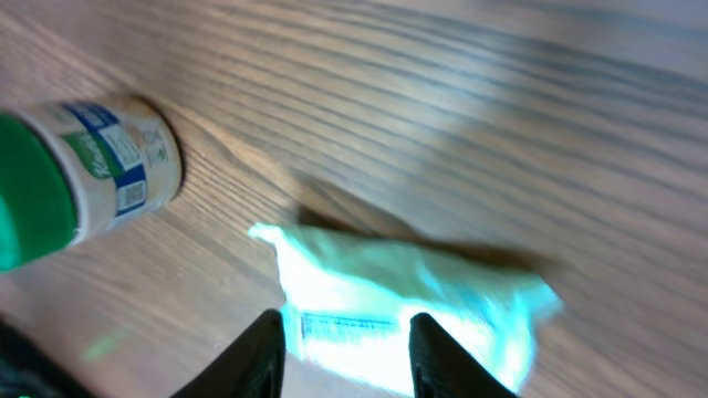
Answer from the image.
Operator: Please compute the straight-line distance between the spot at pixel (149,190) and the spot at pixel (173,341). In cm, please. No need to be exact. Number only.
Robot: 15
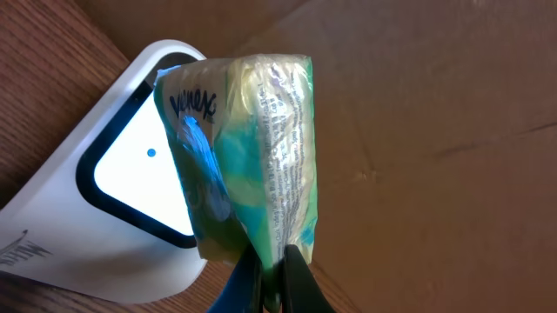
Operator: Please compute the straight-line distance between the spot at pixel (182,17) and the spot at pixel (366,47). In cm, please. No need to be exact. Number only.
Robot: 12
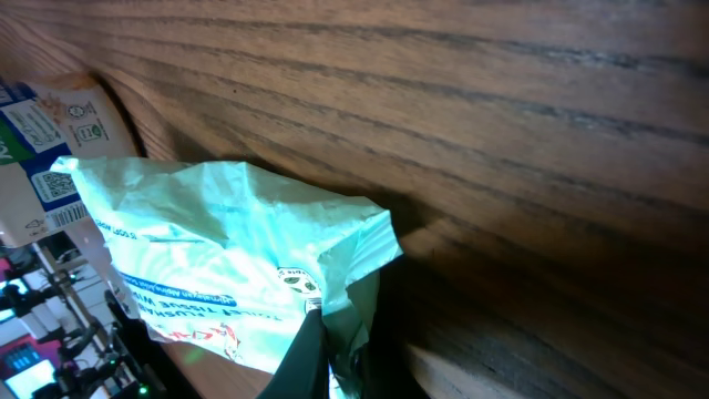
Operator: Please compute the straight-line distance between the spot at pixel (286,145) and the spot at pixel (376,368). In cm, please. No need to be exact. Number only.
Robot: 6
